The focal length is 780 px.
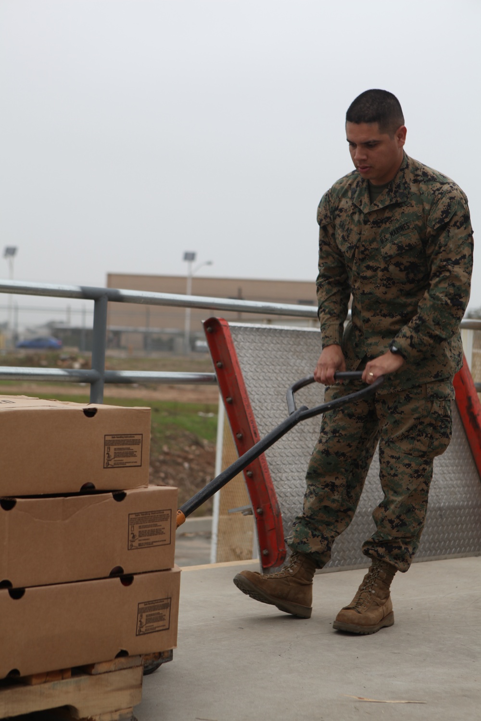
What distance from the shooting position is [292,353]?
4188 mm

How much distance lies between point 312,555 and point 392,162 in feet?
4.96

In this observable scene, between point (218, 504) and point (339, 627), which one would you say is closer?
point (339, 627)

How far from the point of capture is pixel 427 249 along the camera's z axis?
285 cm

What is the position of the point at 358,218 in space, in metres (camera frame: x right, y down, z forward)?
(0.44, -0.54, 2.97)

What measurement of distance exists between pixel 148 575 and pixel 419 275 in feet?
4.98

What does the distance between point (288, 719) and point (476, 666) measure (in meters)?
0.78

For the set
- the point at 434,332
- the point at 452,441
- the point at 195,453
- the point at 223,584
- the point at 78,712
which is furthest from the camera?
the point at 195,453

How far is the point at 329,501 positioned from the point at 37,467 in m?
1.43

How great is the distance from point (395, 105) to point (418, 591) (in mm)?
2074

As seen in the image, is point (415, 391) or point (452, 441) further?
point (452, 441)

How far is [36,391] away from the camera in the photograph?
20.9 meters

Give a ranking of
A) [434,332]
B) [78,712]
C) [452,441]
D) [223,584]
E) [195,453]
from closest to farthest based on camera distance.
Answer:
[78,712]
[434,332]
[223,584]
[452,441]
[195,453]

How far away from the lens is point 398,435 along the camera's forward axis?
2920 mm

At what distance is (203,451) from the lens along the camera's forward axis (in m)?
16.0

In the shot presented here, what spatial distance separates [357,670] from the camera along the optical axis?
245cm

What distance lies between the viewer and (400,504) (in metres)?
2.91

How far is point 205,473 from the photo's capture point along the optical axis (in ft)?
48.8

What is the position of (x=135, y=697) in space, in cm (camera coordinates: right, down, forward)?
(-27, 85, 199)

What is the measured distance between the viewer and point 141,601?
204cm

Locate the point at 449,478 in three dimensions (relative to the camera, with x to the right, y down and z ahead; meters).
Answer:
(1.17, 0.66, 4.39)

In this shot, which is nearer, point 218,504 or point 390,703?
point 390,703

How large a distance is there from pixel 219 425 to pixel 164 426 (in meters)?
11.9
